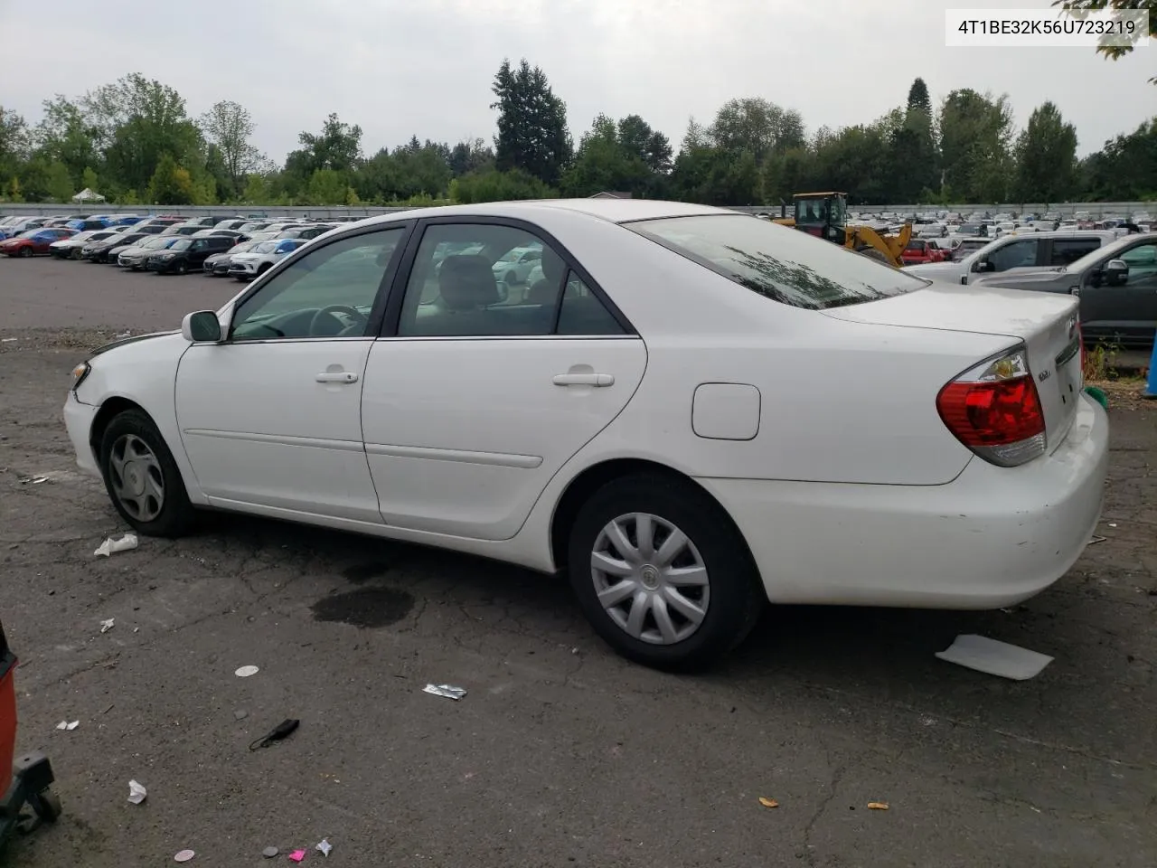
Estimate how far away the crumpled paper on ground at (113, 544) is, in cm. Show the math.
Edge pixels: (94, 551), (138, 539)
Actual size ≈ 24.2 cm
Apparent size = √((138 − 94)² + (551 − 539)²) = 46 px
Focal length ≈ 990 px
Depth = focal length × actual size ÷ apparent size = 990 × 24.2 ÷ 46 = 520.8 cm
